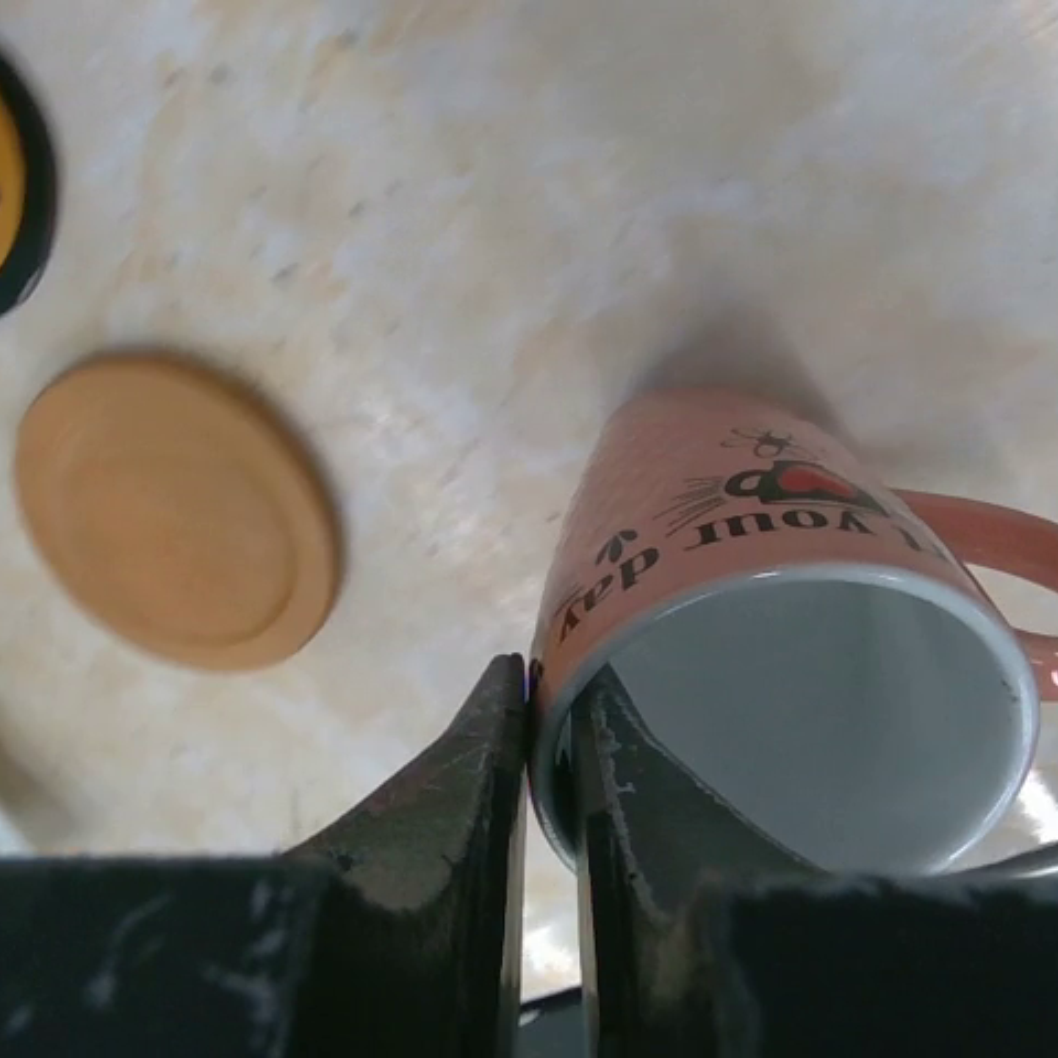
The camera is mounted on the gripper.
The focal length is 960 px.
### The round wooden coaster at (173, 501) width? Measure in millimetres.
approximately 89 mm

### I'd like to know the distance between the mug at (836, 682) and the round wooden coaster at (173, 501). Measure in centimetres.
approximately 17.1 cm

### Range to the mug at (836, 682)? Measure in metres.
approximately 0.157 m

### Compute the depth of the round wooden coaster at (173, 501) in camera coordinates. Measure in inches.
approximately 9.5 in

